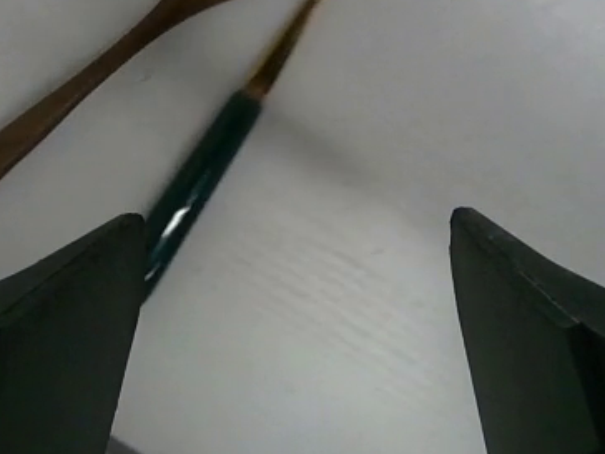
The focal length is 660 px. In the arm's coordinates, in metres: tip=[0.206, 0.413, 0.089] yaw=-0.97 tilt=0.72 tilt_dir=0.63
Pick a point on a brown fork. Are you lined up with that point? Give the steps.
Brown fork: pixel (143, 35)
Where the gripper would land if lowered straight down: (310, 169)
Error right in the picture ≈ -0.050 m
Error up in the picture ≈ 0.043 m
Picture right, in the arm's axes = (cos(yaw), sin(yaw)) = (cos(-0.97), sin(-0.97)) = (0.565, -0.825)
Picture up, in the arm's axes = (-sin(yaw), cos(yaw)) = (0.825, 0.565)
Move = error right * picture right + error up * picture up = -0.050 * (0.565, -0.825) + 0.043 * (0.825, 0.565) = (0.007, 0.066) m
New position = tip + move = (0.206, 0.413) + (0.007, 0.066) = (0.213, 0.479) m
Length of the move = sqrt(0.007^2 + 0.066^2) = 0.066 m
Lined up (within 0.02 m)? 0.066 >= 0.02, so no
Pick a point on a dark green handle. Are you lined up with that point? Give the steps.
Dark green handle: pixel (205, 172)
Where the gripper would land if lowered straight down: (310, 169)
Error right in the picture ≈ -0.032 m
Error up in the picture ≈ 0.000 m
Picture right, in the arm's axes = (cos(yaw), sin(yaw)) = (cos(-0.97), sin(-0.97)) = (0.565, -0.825)
Picture up, in the arm's axes = (-sin(yaw), cos(yaw)) = (0.825, 0.565)
Move = error right * picture right + error up * picture up = -0.032 * (0.565, -0.825) + 0.000 * (0.825, 0.565) = (-0.018, 0.026) m
New position = tip + move = (0.206, 0.413) + (-0.018, 0.026) = (0.188, 0.439) m
Length of the move = sqrt((-0.018)^2 + 0.026^2) = 0.032 m
Lined up (within 0.02 m)? 0.032 >= 0.02, so no
